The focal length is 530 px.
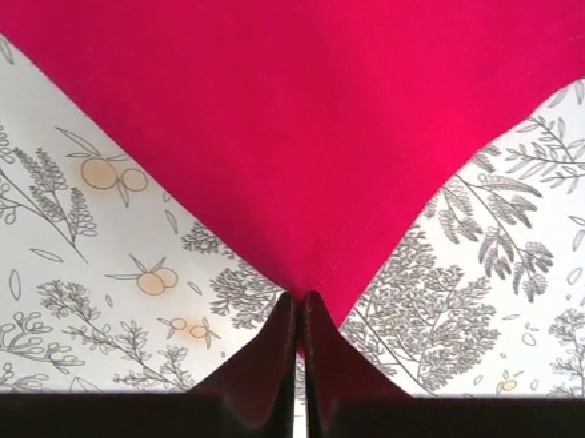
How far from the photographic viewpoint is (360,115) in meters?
0.167

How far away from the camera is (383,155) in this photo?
0.176m

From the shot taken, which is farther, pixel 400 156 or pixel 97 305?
pixel 97 305

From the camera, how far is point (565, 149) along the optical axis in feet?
0.607

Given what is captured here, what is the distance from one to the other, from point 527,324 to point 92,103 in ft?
0.658

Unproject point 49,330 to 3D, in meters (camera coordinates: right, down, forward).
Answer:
(-0.093, 0.043, 0.202)

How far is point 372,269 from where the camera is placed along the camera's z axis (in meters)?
0.204

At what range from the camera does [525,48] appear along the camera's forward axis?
162 millimetres

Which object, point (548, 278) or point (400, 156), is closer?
point (400, 156)

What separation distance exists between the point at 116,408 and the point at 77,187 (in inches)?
5.94

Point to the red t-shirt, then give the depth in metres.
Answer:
[305, 56], 0.154 metres

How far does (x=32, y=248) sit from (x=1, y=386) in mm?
75

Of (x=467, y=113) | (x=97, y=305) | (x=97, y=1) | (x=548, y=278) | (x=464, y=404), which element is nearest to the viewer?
(x=464, y=404)

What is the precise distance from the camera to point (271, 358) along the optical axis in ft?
0.305

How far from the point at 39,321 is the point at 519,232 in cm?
18.8

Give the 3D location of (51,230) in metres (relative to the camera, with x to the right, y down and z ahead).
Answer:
(-0.082, 0.004, 0.178)

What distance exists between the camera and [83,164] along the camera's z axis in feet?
0.547

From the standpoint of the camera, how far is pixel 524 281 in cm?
21.8
